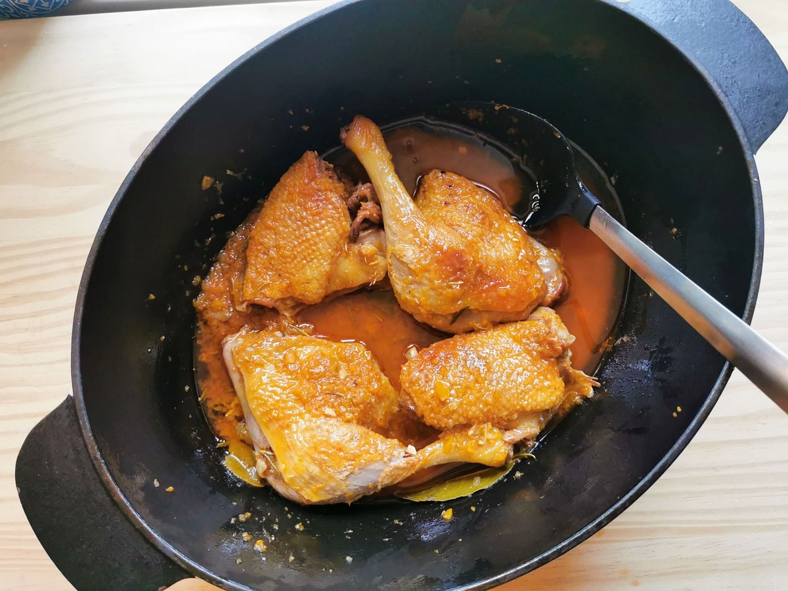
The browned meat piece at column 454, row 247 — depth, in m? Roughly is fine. 0.45 m, roughly.
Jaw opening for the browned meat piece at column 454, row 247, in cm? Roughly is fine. About 8 cm across.
